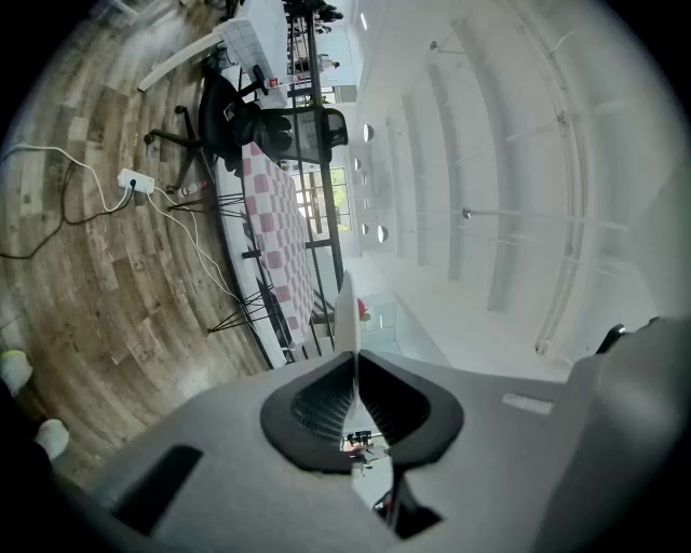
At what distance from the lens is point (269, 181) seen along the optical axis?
719 mm

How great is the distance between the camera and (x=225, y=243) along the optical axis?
51.70 inches

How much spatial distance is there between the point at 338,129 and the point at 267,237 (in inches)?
42.14

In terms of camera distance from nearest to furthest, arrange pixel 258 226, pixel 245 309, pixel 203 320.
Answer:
pixel 258 226
pixel 203 320
pixel 245 309

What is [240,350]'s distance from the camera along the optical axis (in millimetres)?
1371

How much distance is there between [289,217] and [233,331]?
1204 millimetres

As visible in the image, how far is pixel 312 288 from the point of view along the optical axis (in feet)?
4.927

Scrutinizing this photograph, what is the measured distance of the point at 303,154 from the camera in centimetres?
105.8

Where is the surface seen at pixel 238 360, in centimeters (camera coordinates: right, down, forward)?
(-106.2, 82.9, 130.2)

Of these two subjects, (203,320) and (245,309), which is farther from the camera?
(245,309)

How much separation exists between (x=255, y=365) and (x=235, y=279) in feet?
3.245

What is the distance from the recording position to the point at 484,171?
2389 millimetres

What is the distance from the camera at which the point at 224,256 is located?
1.333 metres

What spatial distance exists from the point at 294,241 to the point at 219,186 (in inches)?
37.10

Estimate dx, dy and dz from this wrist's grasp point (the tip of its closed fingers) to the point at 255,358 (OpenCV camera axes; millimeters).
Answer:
(-1054, 891, 1478)

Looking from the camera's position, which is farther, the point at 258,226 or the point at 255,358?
the point at 255,358

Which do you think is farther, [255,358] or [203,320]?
[255,358]

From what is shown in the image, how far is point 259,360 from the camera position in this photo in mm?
1659

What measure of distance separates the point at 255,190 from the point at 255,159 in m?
0.158

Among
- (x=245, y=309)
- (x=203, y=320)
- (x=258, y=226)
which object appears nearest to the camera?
(x=258, y=226)

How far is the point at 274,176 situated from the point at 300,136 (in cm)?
55.3

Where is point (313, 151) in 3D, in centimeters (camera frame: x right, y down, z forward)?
(-26.1, -94.8, 106.6)

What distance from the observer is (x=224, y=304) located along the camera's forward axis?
4.189ft

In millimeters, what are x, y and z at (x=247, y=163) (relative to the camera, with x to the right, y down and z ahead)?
(-484, -541, 628)

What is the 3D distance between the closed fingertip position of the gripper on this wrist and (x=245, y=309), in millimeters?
1786

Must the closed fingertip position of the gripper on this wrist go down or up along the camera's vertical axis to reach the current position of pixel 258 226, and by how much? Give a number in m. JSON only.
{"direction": "up", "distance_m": 0.295}
